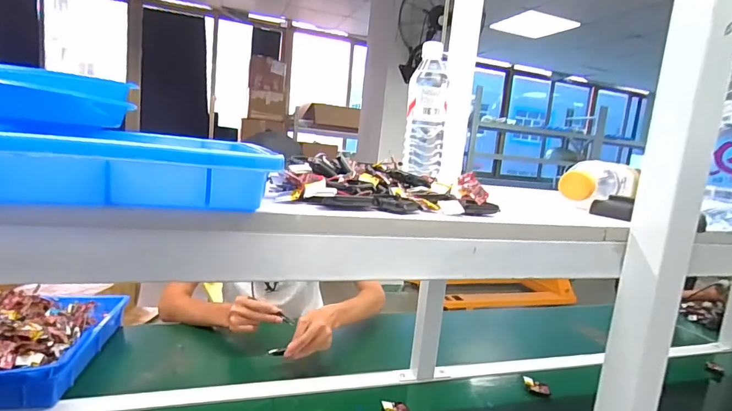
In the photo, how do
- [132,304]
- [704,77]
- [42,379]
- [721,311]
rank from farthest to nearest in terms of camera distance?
[132,304] > [721,311] > [42,379] > [704,77]

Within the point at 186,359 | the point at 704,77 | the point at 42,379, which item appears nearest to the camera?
the point at 704,77

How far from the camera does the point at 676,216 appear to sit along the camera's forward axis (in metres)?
0.394

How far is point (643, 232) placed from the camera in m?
0.416

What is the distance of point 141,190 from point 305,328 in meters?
0.625

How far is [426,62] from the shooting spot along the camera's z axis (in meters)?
0.661

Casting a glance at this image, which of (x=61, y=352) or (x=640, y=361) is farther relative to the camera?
(x=61, y=352)

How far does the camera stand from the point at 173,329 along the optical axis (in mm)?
976

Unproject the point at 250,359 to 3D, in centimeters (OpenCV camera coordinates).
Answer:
(-25.3, 33.5, 91.1)

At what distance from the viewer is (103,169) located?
26.0cm

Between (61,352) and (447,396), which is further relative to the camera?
(447,396)

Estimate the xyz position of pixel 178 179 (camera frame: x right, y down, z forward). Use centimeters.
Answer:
(-12.5, -1.7, 27.9)

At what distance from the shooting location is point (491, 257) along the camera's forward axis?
38.3 centimetres

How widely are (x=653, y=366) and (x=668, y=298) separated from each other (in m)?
0.074

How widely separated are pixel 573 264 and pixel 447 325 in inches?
86.50

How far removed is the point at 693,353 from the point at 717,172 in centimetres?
95.8

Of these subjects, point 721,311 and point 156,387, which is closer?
point 156,387

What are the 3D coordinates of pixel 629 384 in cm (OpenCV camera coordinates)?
(26.7, 18.1, 42.2)

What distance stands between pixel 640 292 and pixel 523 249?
14.1cm

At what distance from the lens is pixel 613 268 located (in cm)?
44.1

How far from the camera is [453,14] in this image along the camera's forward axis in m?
0.777

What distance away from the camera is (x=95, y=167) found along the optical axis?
25.7 centimetres

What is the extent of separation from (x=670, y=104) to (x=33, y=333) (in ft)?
2.932
